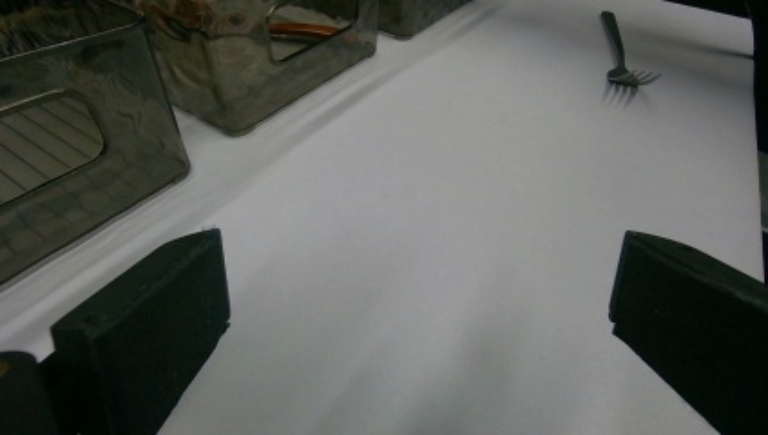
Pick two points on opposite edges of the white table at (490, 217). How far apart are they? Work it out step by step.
Real size ~ 33.3 cm
Endpoints: (122, 217), (758, 217)
Size in the image = 758 - 122 = 636 px
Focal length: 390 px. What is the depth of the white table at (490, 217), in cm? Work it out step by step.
Distance from the camera = focal length * real size / size in the image = 390 * 33.3 / 636 = 20.4 cm
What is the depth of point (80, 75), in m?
0.14
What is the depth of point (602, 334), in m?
0.16
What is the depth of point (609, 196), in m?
0.22
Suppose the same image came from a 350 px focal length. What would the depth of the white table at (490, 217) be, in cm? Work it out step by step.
Distance from the camera = focal length * real size / size in the image = 350 * 33.3 / 636 = 18.3 cm
